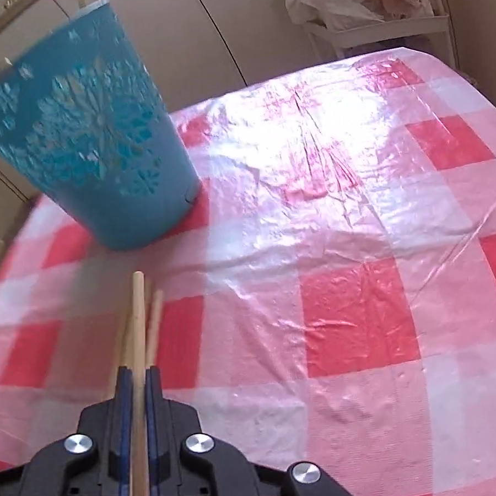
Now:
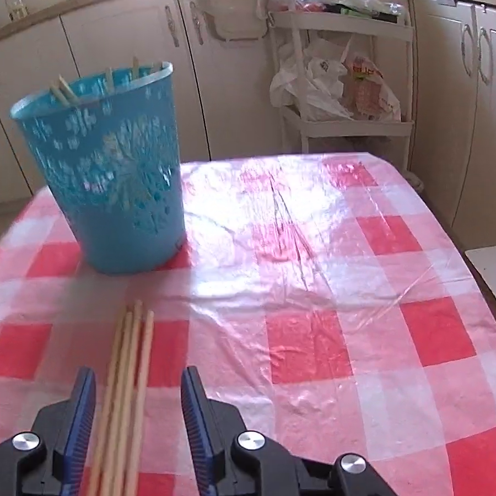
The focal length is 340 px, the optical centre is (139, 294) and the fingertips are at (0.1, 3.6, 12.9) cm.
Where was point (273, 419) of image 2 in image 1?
[305, 431]
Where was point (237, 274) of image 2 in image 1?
[261, 224]
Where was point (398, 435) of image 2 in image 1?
[475, 451]
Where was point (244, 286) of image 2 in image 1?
[271, 240]
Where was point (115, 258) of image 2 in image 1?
[116, 232]
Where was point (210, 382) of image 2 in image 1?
[226, 380]
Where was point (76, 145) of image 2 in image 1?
[13, 124]
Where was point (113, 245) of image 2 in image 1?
[109, 217]
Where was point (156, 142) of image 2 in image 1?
[108, 89]
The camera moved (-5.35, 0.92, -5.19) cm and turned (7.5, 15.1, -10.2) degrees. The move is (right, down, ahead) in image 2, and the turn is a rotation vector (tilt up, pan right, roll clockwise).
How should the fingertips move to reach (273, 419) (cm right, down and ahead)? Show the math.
Match in image 1: (305, 431)
Lens distortion: large, but it has little effect on this depth
Without the rotation = (305, 431) rotated by (-7.5, -15.1, 10.2) degrees = (183, 492)
Shift in x = 183 − 273 = -90 px
Pixels from centre = 183 − 139 = 44 px
Depth = (focal length × move right − pixels from centre × move ahead) ÷ shift = (340 × (-5.35) − 44 × (-5.19)) ÷ (-90) = (-1819 − (-228.36)) ÷ (-90) = -1590.64 ÷ (-90) = 17.7 cm
Right of the camera ≈ 7.8 cm
Down from the camera ≈ 7.3 cm
From the fingertips = (right, down, depth) − fingertips = (7.8, 7.3, 17.7) − (0.1, 3.6, 12.9) = (7.7, 3.7, 4.8) cm
Between the fingers? no
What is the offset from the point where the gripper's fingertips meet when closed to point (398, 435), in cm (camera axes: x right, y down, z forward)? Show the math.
Match in image 1: (475, 451)
Lens distortion: too large to triangulate
Depth ≈ 13.9 cm
Right of the camera ≈ 14.8 cm
Down from the camera ≈ 8.1 cm
From the fingertips = (right, down, depth) − fingertips = (14.8, 8.1, 13.9) − (0.1, 3.6, 12.9) = (14.7, 4.5, 1.0) cm
Between the fingers? no
